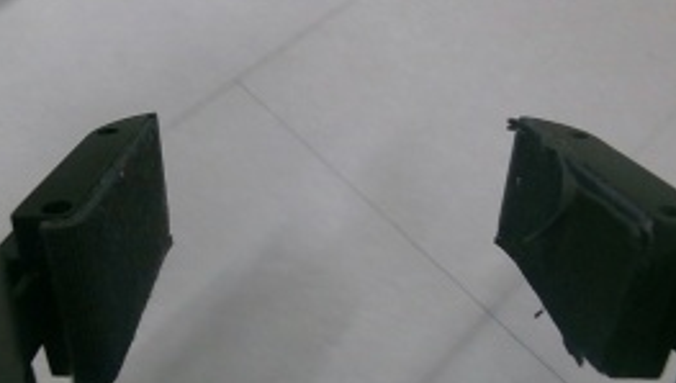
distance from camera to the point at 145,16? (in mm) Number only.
170
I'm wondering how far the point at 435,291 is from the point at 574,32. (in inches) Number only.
3.8
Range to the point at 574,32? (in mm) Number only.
176
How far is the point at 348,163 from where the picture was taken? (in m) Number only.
0.151
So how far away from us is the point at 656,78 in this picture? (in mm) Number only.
170
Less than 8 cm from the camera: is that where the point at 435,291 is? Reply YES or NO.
NO.
